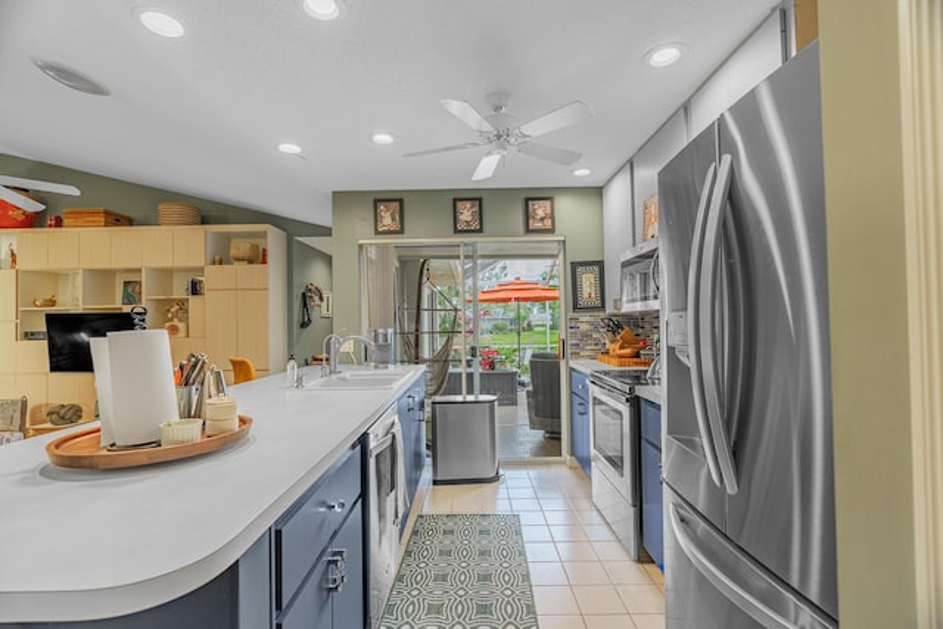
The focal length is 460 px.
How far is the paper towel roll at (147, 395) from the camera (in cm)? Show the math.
Opposite edges: (137, 330), (145, 443)
Actual size: about 27.1 cm
Size in the image = sqrt((145 - 137)^2 + (443 - 330)^2) = 113 px
Depth = focal length * actual size / size in the image = 460 * 27.1 / 113 = 110.3 cm
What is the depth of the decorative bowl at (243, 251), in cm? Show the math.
Opposite edges: (229, 251), (261, 251)
Actual size: about 34.9 cm
Size in the image = 261 - 229 = 32 px
Depth = focal length * actual size / size in the image = 460 * 34.9 / 32 = 501.7 cm
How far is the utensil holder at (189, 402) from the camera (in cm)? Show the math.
Opposite edges: (189, 385), (189, 418)
Actual size: about 9.1 cm
Size in the image = 418 - 385 = 33 px
Depth = focal length * actual size / size in the image = 460 * 9.1 / 33 = 126.8 cm
